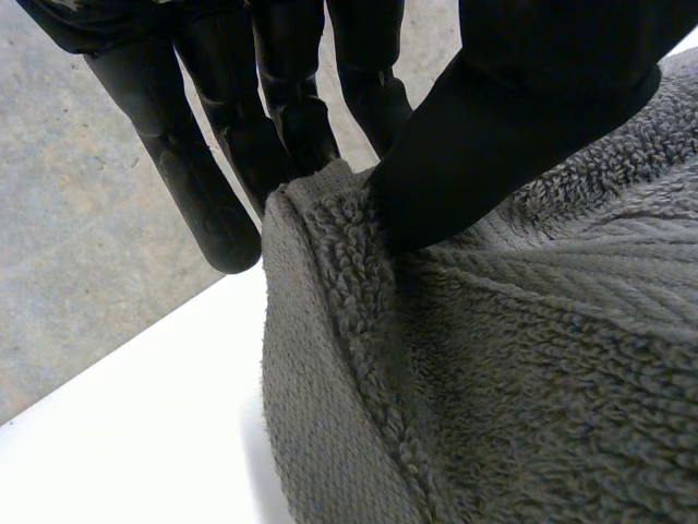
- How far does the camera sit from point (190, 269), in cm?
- 47.4 cm
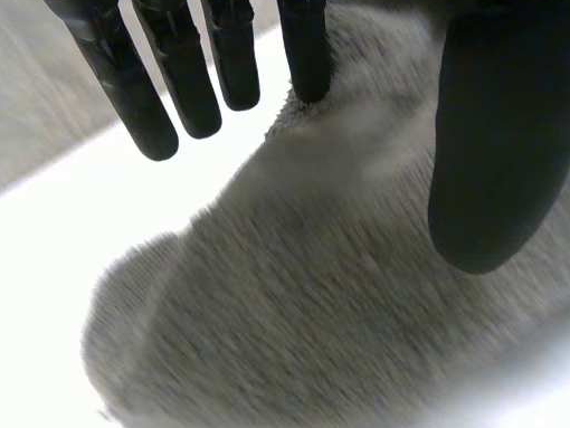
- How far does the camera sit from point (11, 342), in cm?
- 37.9 cm
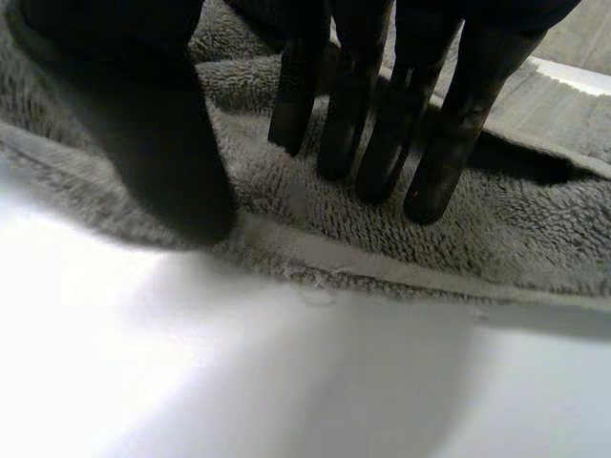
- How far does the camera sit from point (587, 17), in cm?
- 54.1 cm
